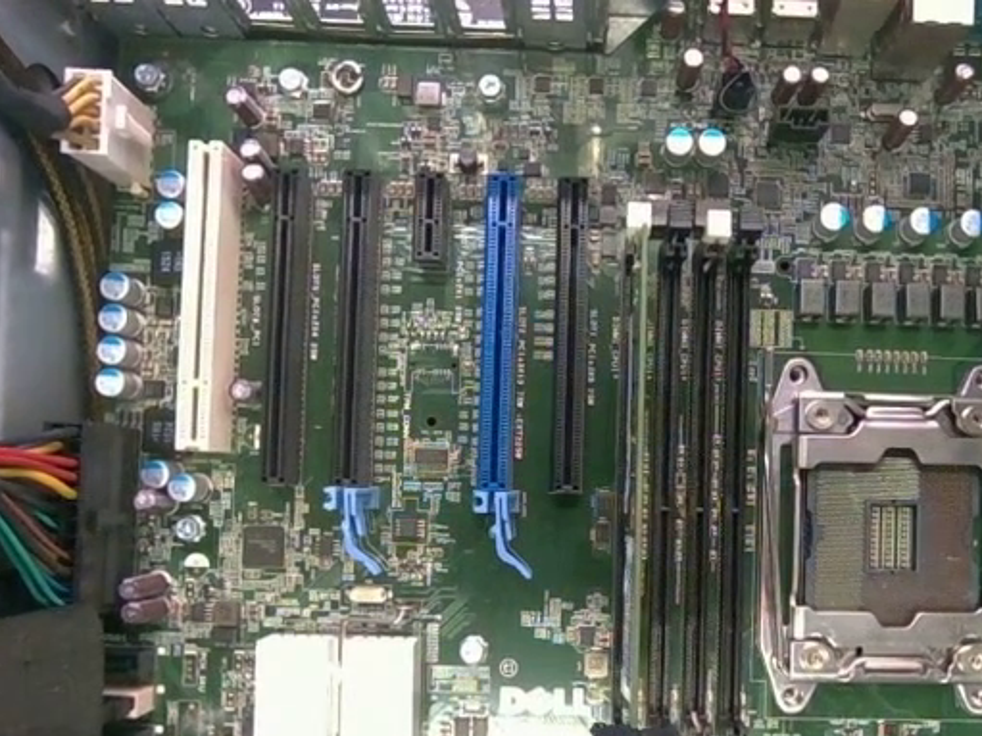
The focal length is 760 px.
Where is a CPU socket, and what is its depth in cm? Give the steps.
Location: (896, 567)
Opposite edges: (897, 680), (900, 394)
Size in the image = √((900 - 897)² + (680 - 394)²) = 286 px
Real size ≈ 8.3 cm
Distance from the camera = focal length × real size / size in the image = 760 × 8.3 / 286 = 22.1 cm
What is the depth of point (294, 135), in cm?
22.2
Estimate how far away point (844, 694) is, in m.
0.222
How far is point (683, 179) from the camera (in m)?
0.225
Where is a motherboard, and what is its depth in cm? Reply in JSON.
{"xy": [708, 379], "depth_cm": 22.1}
